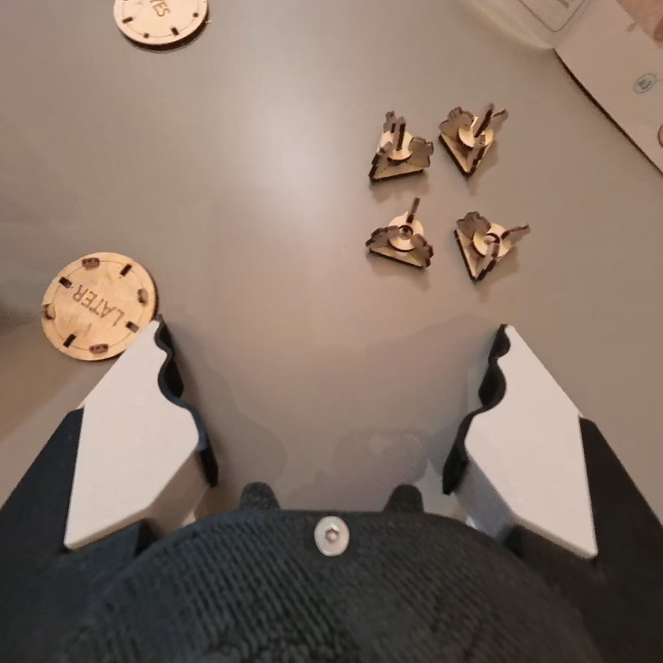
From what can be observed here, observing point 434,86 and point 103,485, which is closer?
point 103,485

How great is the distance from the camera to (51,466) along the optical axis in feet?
0.212

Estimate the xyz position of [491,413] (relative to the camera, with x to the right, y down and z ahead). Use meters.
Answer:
(0.043, 0.022, 0.077)

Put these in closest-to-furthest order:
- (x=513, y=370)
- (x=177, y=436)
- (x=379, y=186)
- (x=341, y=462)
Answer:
(x=177, y=436)
(x=513, y=370)
(x=341, y=462)
(x=379, y=186)

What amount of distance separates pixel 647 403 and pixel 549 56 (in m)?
0.197

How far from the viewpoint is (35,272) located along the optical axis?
146mm

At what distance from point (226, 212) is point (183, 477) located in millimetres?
130

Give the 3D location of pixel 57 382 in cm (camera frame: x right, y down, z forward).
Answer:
(-12.6, 2.4, 13.6)

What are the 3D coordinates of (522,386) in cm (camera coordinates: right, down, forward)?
(5.7, 1.6, 8.6)

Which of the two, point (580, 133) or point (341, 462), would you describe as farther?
point (580, 133)

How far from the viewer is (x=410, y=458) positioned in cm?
13.0

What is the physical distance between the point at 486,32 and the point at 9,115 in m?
0.273

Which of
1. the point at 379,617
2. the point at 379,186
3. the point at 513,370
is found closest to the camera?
the point at 379,617

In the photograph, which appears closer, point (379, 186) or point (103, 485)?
point (103, 485)

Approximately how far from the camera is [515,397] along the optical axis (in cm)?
8.2

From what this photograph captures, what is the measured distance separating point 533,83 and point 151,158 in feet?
0.709

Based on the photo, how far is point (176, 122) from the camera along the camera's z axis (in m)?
0.162

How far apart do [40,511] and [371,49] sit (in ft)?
0.793

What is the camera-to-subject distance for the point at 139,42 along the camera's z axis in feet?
0.560

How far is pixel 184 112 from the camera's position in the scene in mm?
163

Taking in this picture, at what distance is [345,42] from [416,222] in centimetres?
12.5

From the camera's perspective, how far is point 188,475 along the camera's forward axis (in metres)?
0.064

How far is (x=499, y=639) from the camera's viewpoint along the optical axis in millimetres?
39
